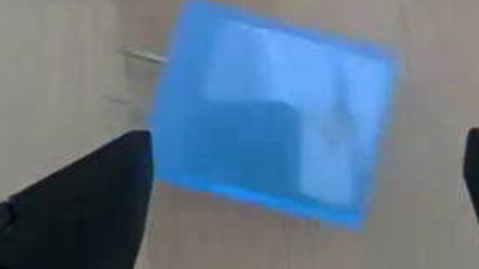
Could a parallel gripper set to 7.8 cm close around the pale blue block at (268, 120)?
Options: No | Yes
Yes
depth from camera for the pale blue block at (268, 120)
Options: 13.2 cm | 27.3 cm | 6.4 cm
13.2 cm
